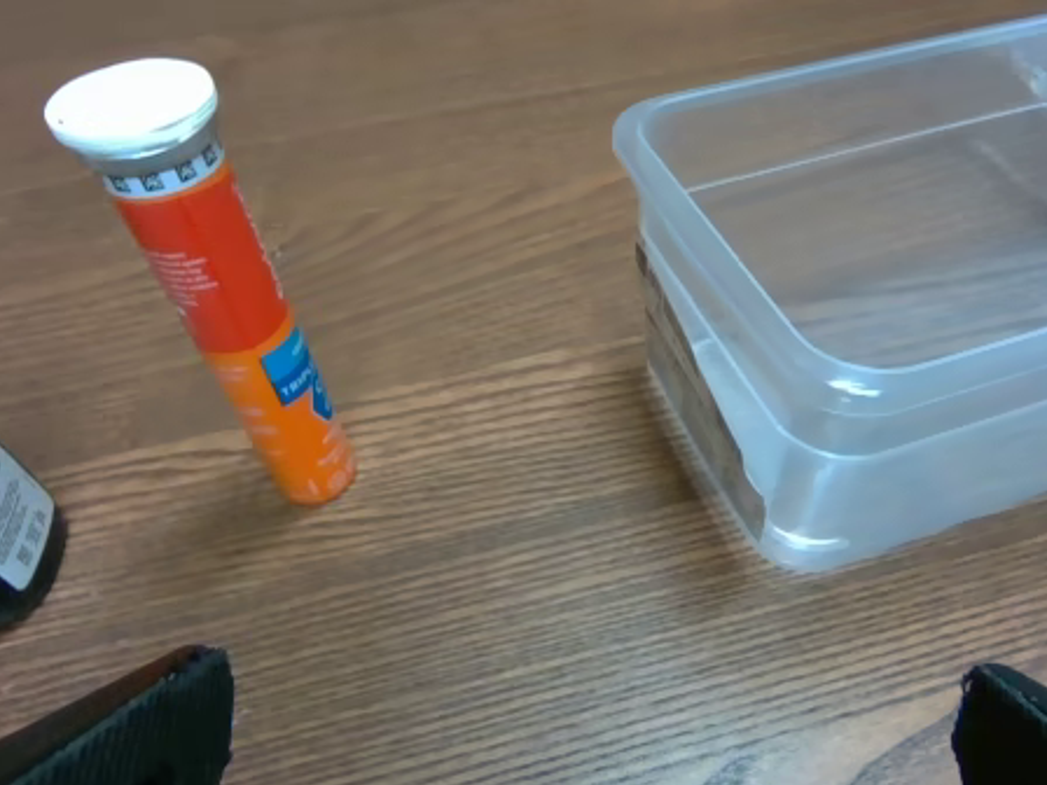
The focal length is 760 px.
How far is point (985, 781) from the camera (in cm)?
8.9
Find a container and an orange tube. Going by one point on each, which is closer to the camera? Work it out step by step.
Container: pixel (964, 304), depth ≈ 31.4 cm
Orange tube: pixel (225, 304), depth ≈ 19.1 cm
Depths: 19.1 < 31.4
Closer to the camera: orange tube
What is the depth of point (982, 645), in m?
0.222
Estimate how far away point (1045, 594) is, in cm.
23.2
